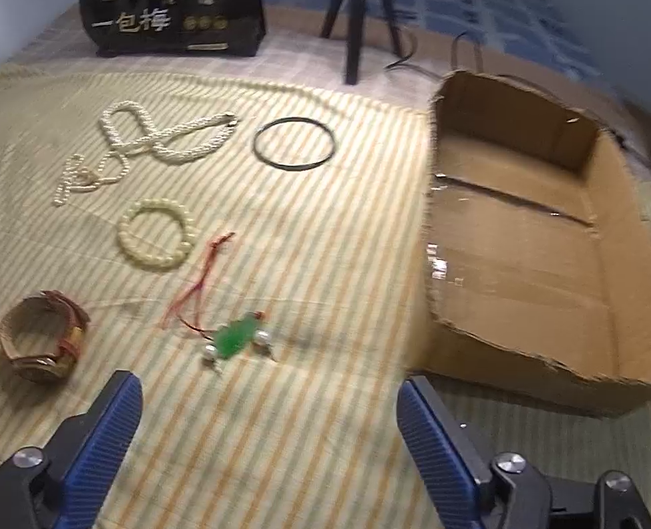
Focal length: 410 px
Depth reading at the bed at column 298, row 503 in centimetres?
17.7
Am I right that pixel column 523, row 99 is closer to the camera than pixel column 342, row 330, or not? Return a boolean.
false
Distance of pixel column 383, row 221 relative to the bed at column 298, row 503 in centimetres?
19.3
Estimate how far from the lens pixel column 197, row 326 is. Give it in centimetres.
23.0
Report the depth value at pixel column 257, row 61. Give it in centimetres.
43.6
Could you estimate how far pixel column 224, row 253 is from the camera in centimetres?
26.3
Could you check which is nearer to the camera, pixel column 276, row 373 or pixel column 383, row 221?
pixel column 276, row 373
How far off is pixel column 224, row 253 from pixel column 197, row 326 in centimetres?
5.5
